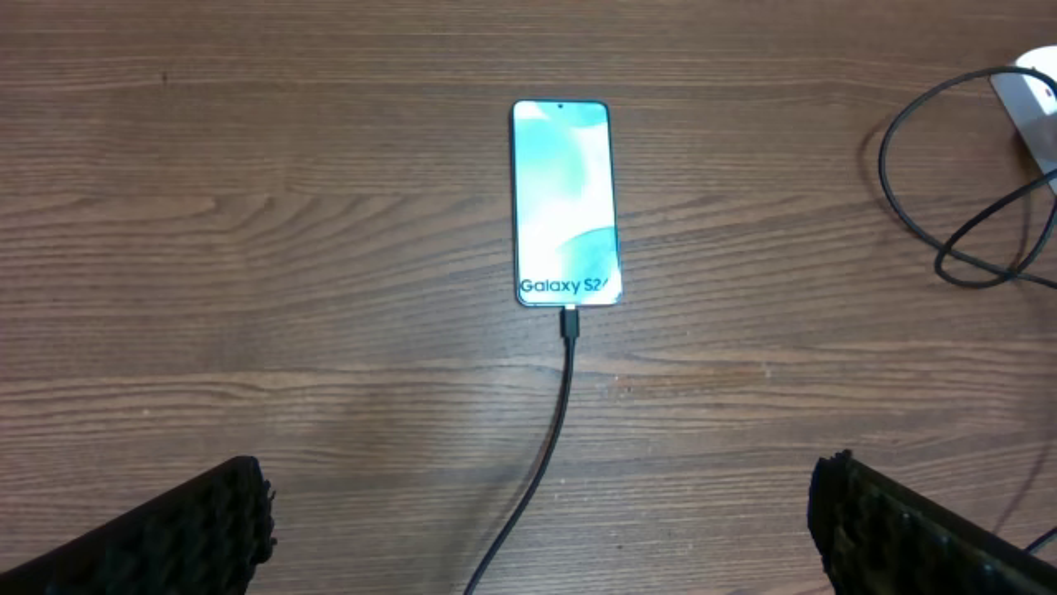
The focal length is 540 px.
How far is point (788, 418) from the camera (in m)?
0.391
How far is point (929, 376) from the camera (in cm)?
41.1
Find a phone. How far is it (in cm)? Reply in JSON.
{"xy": [567, 245], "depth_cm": 38.8}
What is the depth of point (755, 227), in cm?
41.8
